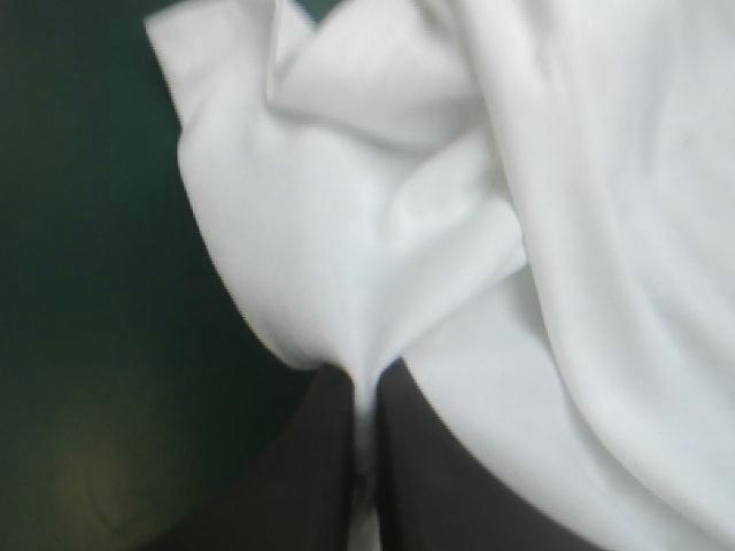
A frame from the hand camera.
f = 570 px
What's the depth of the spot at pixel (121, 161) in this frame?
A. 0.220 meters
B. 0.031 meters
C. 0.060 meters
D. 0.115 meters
A. 0.220 meters
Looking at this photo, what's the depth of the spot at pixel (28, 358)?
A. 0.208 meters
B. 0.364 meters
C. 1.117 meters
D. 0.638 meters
A. 0.208 meters
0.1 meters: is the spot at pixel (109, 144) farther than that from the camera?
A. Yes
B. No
A. Yes
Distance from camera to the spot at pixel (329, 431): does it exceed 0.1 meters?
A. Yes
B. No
B. No
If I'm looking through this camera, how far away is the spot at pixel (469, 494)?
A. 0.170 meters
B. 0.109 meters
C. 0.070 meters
C. 0.070 meters
